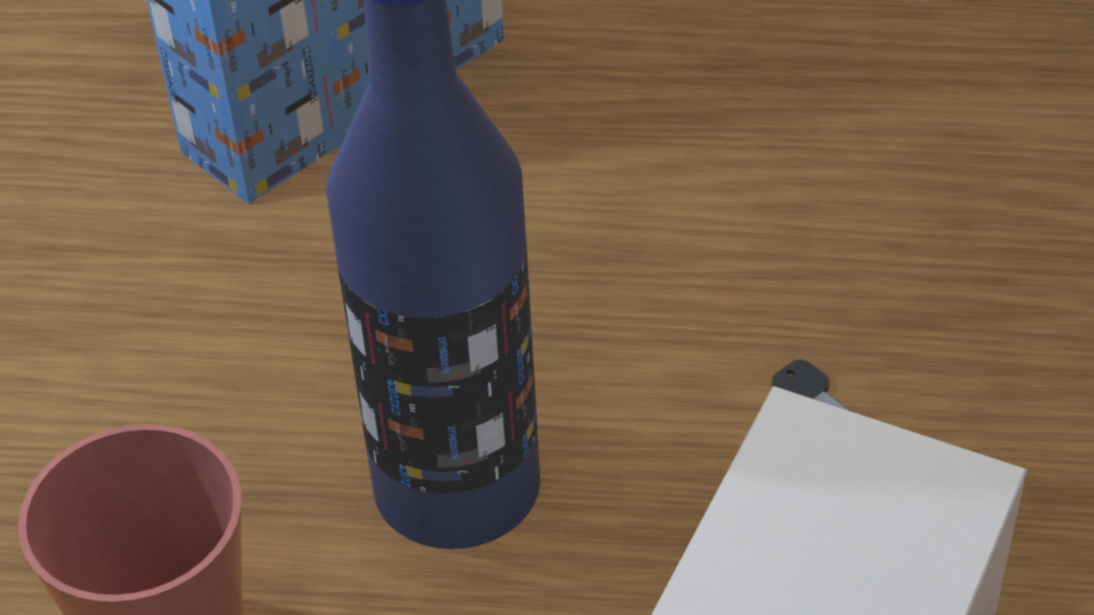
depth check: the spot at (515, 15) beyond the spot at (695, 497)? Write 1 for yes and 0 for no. 1
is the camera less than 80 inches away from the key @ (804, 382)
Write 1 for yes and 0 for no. 1
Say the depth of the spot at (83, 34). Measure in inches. 45.6 inches
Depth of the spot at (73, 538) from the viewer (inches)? 33.2 inches
